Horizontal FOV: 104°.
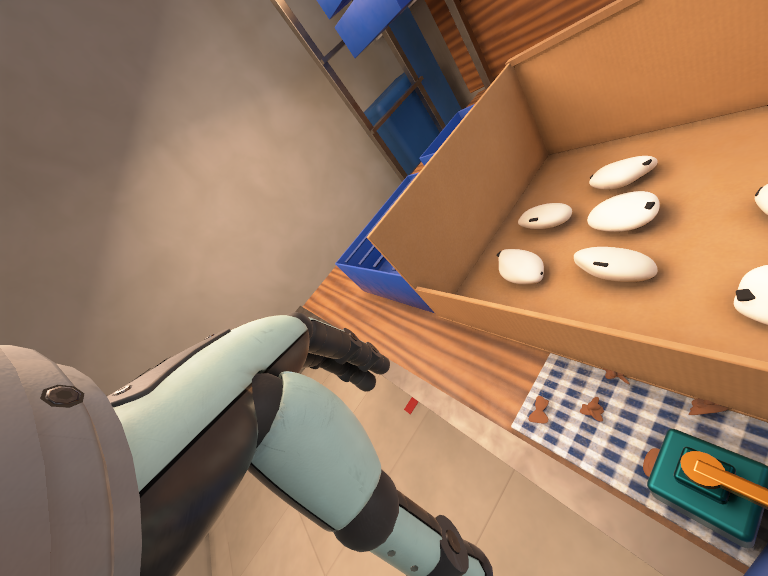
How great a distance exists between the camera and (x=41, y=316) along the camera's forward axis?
5.716 ft

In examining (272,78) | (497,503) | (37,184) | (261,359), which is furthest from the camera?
(272,78)

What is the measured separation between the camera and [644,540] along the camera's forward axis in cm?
38.6

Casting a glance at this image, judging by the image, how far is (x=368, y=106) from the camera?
2.647 m

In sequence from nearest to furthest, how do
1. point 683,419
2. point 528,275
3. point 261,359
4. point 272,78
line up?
point 261,359
point 683,419
point 528,275
point 272,78

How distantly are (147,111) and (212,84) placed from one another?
0.443 meters

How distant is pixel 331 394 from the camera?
0.263 ft

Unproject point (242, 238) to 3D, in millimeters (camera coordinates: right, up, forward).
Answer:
(-1054, 369, 2253)

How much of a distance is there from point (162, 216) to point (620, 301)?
2.413 m

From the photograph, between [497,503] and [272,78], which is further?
[272,78]

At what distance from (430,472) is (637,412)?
114.7 centimetres

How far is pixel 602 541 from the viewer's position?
931 millimetres

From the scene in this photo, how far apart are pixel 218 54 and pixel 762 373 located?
2806mm

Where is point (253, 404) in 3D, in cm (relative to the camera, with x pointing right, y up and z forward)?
(-2.9, -2.6, 6.7)

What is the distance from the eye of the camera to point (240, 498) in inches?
82.94

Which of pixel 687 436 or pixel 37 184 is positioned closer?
pixel 687 436

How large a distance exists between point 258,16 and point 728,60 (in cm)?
259.5

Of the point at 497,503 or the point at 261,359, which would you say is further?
the point at 497,503

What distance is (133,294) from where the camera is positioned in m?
1.954

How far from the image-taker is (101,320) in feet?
6.190

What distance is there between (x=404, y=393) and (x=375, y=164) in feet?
6.612

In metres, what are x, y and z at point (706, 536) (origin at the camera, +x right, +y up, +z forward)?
(0.385, -0.297, 0.361)

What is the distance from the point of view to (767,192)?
513 mm
